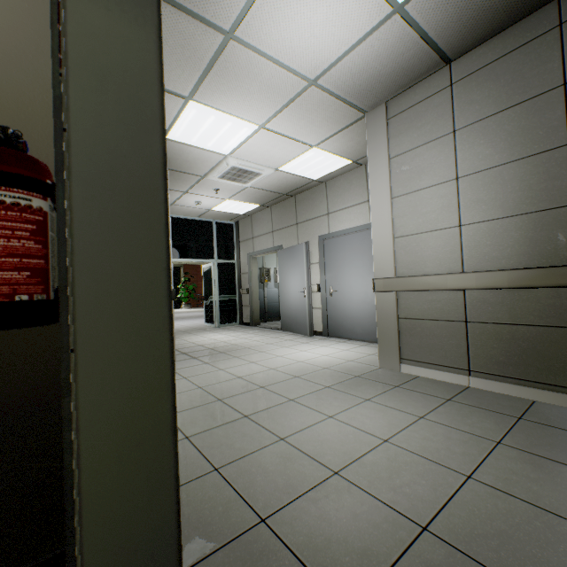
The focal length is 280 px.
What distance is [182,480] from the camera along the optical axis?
1609 mm

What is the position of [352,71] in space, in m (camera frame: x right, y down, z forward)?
(0.71, -2.21, 2.95)

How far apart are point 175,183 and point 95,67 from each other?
18.3 ft

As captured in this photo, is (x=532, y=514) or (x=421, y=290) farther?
(x=421, y=290)

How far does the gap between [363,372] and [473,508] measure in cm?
214

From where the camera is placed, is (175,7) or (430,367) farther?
(430,367)

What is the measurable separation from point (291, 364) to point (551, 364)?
8.90ft

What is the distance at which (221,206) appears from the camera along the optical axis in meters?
7.41

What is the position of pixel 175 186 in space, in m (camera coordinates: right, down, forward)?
(-2.23, -2.01, 5.87)

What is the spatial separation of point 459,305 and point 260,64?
3.14 meters

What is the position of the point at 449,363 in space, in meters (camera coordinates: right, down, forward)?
(1.76, 0.85, 3.00)

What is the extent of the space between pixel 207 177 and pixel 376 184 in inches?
128

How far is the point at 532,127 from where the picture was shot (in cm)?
243

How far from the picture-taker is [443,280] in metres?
2.98

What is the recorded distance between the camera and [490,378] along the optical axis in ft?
8.91

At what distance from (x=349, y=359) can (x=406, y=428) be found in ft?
6.72

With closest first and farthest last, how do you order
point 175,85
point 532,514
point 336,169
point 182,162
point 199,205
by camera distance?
1. point 532,514
2. point 175,85
3. point 182,162
4. point 336,169
5. point 199,205

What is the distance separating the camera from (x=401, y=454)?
1764 millimetres

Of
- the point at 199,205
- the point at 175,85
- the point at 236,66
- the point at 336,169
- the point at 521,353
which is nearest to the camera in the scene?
the point at 521,353

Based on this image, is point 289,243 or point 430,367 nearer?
point 430,367

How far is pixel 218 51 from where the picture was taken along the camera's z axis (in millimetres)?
2650

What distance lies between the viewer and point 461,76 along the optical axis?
2.85 metres

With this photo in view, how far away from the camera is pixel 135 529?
2.15ft
